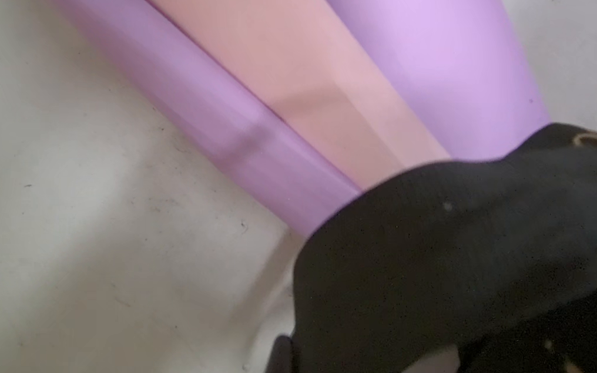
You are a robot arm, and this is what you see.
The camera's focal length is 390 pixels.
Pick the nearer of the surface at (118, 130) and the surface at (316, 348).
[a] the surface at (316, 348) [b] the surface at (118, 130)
[a]
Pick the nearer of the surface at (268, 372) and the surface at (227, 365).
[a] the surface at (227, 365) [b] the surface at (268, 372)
[b]
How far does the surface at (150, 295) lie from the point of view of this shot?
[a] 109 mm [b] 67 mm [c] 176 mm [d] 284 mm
[c]
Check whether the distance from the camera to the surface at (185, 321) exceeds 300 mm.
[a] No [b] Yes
[a]
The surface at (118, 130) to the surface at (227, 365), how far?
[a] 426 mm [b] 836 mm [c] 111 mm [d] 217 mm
[c]
